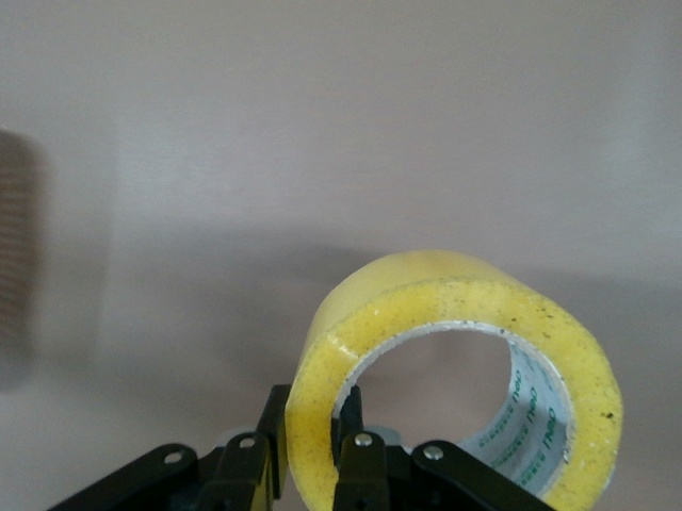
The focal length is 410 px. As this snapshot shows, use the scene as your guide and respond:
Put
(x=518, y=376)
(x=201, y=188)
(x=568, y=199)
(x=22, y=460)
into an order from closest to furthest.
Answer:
(x=518, y=376) → (x=568, y=199) → (x=201, y=188) → (x=22, y=460)

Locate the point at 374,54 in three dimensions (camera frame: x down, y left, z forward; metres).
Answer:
(-0.143, -0.022, 0.289)

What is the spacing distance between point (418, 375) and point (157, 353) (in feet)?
0.707

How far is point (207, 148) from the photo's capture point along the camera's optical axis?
1.055 feet

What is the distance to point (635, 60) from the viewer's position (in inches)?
10.24

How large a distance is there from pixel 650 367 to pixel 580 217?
109mm

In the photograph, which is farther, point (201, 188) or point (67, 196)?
point (67, 196)

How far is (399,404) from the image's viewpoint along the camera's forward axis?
0.303 meters

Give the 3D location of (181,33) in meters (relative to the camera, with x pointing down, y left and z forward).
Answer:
(-0.174, 0.126, 0.318)

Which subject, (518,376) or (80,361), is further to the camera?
(80,361)

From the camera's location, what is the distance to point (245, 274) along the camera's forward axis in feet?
1.058

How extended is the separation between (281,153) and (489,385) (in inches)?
8.90

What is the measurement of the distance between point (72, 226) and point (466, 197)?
0.324 m

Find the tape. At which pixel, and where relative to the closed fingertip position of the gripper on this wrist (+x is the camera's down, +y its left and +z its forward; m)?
[454, 394], offset (0.039, -0.090, 0.132)

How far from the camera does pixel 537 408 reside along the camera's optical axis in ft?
0.495

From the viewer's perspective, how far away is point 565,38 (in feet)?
0.881

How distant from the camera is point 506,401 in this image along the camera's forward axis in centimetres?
18.0

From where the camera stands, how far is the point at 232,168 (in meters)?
0.318
